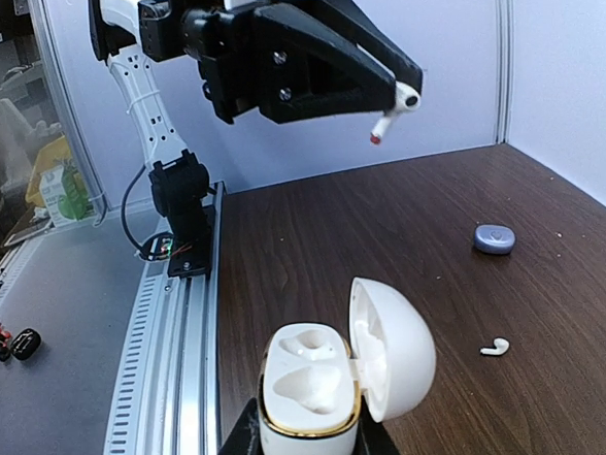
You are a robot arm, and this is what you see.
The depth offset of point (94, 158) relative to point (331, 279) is 21.1 cm.
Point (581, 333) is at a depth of 30.4 cm.
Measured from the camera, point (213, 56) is 16.1 cm away.
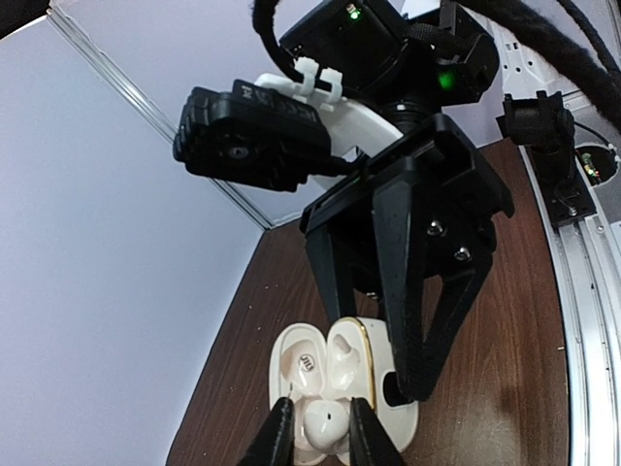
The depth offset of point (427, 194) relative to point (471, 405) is -18.2 cm.
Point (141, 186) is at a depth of 72.3 cm.
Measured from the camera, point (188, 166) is 10.8 cm away.
